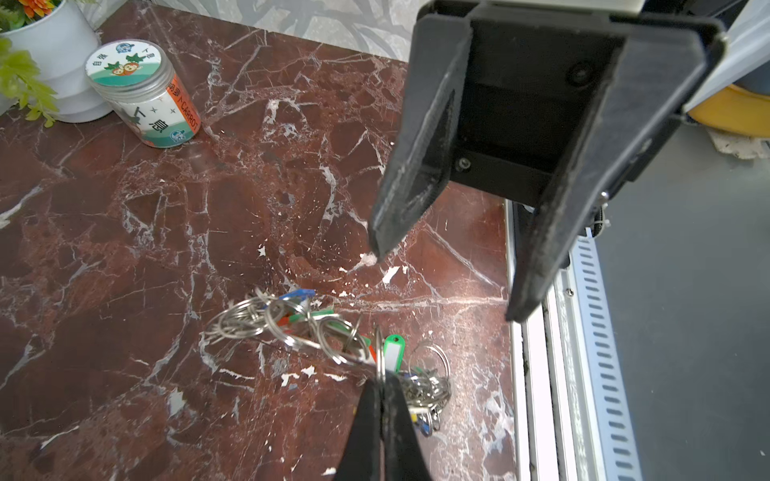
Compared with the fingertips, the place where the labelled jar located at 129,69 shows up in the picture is higher.
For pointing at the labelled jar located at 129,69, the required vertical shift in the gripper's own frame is up.
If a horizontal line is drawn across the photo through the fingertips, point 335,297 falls above it.
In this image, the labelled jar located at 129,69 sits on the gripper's left.
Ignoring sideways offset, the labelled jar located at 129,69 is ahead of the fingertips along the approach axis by 30cm.
